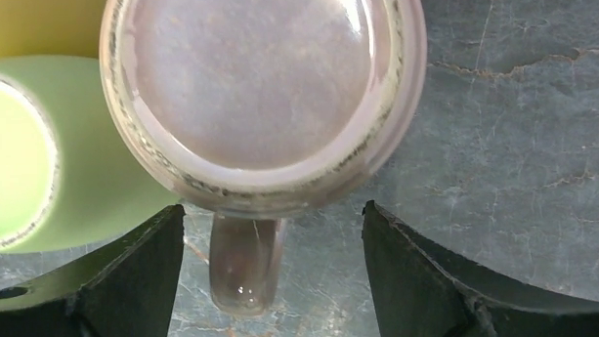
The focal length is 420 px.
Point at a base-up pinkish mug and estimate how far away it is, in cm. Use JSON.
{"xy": [263, 30], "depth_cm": 10.3}
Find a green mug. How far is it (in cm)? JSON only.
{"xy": [27, 180], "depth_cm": 12.8}
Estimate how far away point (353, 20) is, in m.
0.10
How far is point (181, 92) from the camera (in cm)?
10.6
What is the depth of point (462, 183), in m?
0.21
